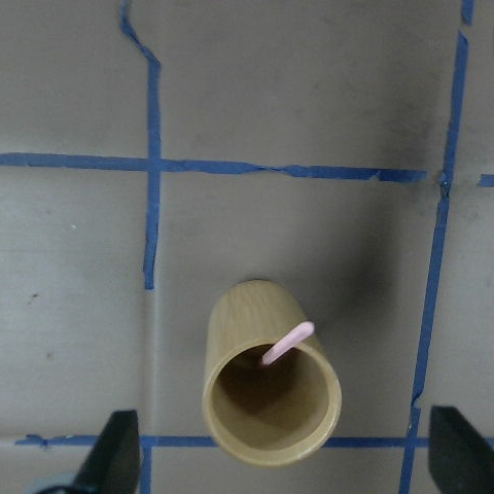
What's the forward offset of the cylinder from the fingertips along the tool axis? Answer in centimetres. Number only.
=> 16.9
